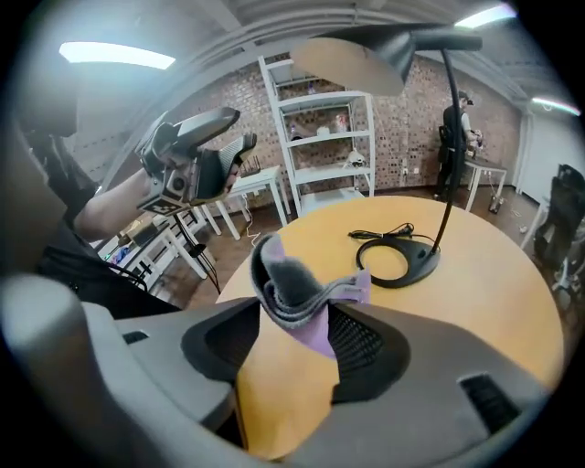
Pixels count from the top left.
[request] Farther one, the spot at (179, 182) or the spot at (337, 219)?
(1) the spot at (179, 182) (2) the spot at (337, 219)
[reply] 2
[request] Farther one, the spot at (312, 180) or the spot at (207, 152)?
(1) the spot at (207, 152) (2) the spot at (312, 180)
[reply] 2
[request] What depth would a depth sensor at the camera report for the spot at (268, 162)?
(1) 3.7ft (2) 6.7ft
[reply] 2
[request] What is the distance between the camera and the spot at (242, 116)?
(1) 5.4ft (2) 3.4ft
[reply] 1
